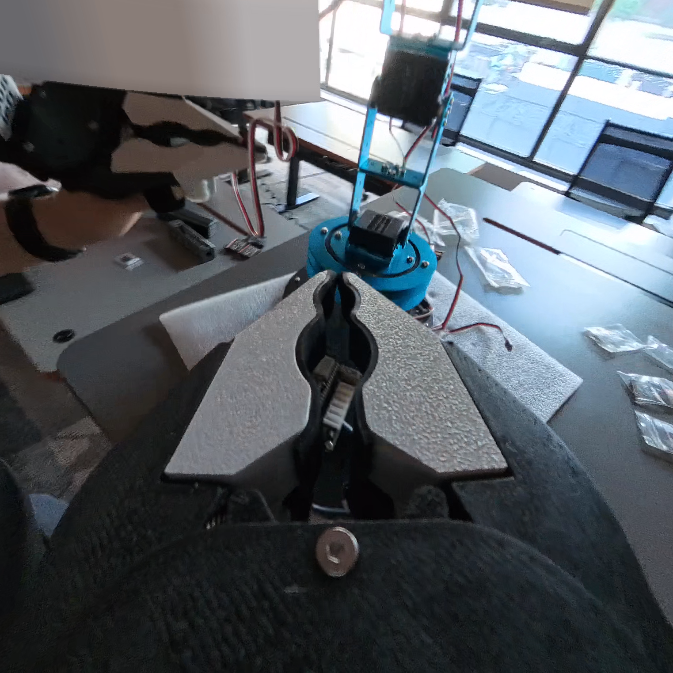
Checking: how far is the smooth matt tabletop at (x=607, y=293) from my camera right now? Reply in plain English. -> Measured from the camera, the smooth matt tabletop at (x=607, y=293) is 483mm away.
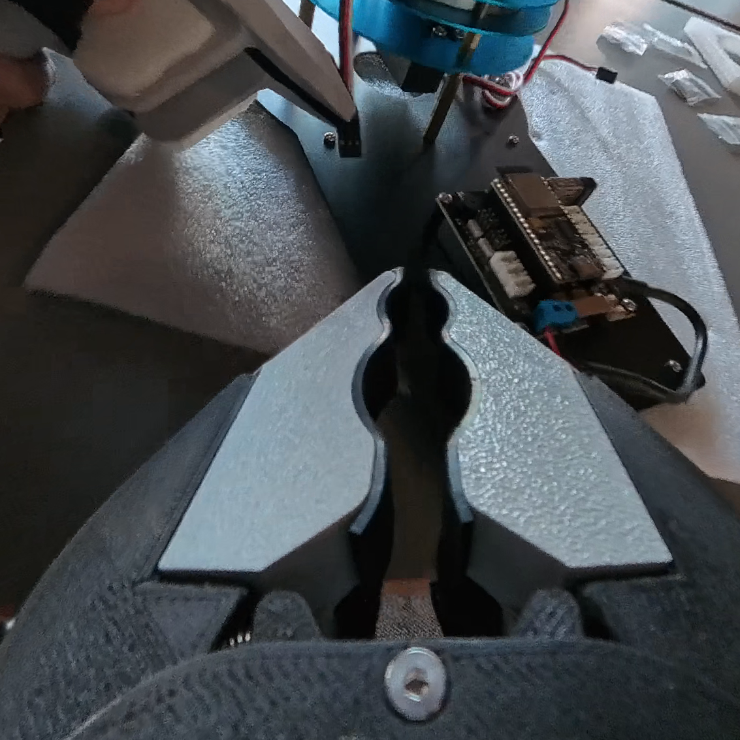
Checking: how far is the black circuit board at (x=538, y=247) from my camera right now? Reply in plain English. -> Measured from the camera, the black circuit board at (x=538, y=247) is 177mm away.
